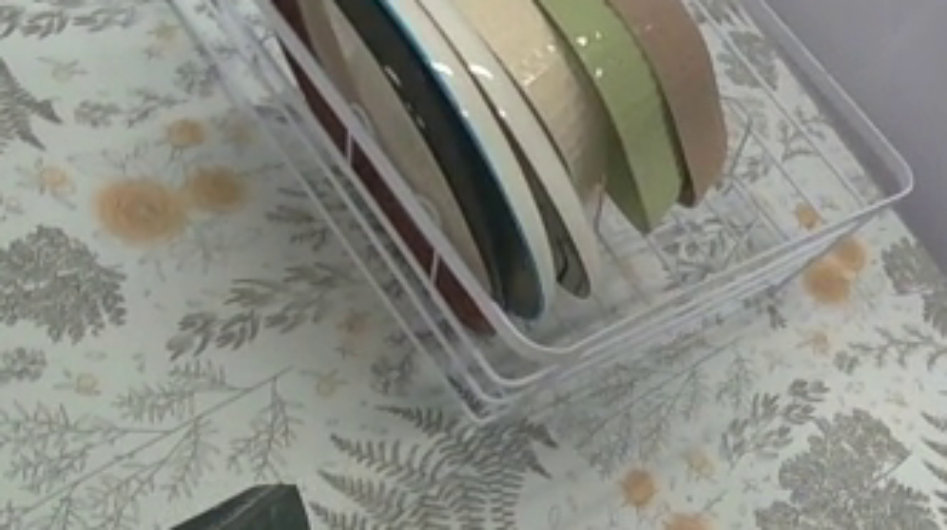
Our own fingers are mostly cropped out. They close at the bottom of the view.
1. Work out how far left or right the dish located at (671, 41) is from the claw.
1.4 centimeters to the right
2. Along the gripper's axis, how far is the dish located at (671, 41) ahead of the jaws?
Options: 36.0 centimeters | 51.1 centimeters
36.0 centimeters
